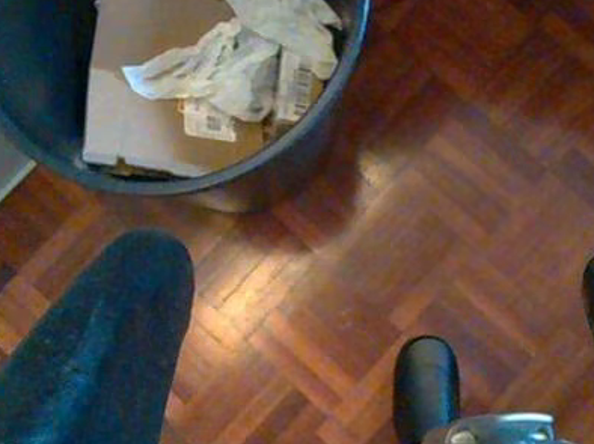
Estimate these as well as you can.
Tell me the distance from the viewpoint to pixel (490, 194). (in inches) 26.2 inches
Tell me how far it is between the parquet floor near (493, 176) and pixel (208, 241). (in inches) 12.9 inches
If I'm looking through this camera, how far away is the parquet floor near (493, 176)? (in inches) 26.3 inches
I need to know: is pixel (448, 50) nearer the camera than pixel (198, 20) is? no
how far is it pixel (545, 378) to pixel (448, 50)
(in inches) 15.1 inches
